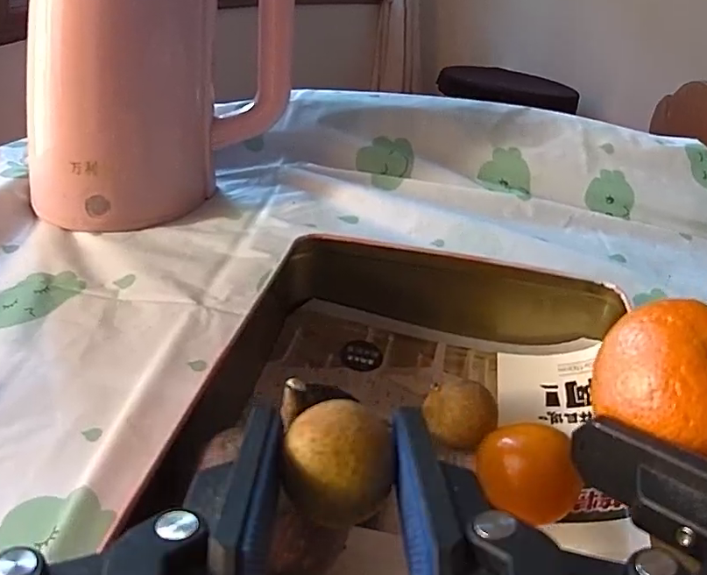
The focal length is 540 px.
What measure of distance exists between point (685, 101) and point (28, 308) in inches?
75.99

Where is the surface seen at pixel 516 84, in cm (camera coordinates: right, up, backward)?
(65.9, 81.3, -197.9)

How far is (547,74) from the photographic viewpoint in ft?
7.54

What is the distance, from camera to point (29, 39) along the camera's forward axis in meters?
0.27

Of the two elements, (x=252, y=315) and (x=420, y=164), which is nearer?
(x=252, y=315)

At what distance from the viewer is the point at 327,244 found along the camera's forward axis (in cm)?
23.9

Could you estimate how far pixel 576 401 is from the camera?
21.2 centimetres

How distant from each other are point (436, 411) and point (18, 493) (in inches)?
6.13

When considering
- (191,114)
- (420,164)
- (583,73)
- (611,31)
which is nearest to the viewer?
(191,114)

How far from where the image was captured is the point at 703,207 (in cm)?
39.8

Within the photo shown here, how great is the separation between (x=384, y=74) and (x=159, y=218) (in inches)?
85.40

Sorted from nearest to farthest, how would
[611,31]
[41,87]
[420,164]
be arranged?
[41,87], [420,164], [611,31]

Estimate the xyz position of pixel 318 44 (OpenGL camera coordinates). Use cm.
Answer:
(-12.5, 90.0, -184.0)

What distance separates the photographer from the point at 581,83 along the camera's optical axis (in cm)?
225.1

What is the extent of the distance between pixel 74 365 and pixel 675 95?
206.7 centimetres

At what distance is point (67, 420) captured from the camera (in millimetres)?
188

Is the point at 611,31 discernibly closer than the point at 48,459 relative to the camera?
No

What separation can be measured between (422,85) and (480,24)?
0.43 metres

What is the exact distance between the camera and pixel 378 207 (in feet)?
1.20

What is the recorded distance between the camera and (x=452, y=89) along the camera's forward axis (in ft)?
6.60

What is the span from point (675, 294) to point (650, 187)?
138 millimetres

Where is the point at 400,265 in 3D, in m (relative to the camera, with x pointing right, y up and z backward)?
(0.021, 0.010, -0.238)

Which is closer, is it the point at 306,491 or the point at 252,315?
the point at 306,491
